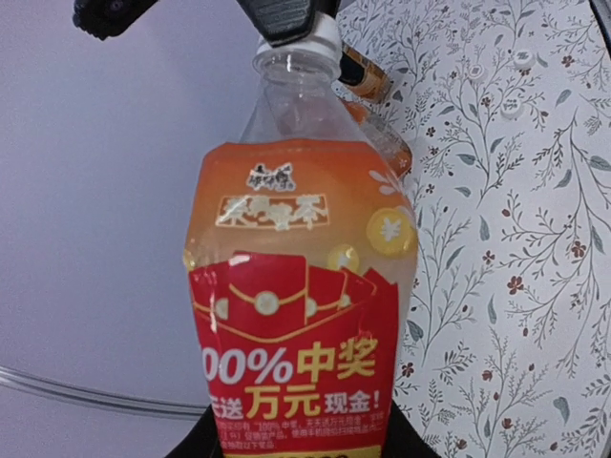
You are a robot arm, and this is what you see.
How far away does the surface at (306,47) sit from the point where this was shot in cm? Round it. Digits only.
10
Between the surface at (428,332) and the surface at (373,292), which is further from where the shot was taken?
surface at (428,332)
I'm trying to figure out if the surface at (220,232) or the surface at (97,251) is closer to the camera. Which?
surface at (220,232)
How far is the surface at (353,29) from where the picture was taken in cm? Round it. Digits only.
73
What's the range from the camera to the surface at (567,339) in cm? Round it. Digits only.
22
The surface at (306,47) to the surface at (567,339), how far in cm? Round it. Digits only.
32
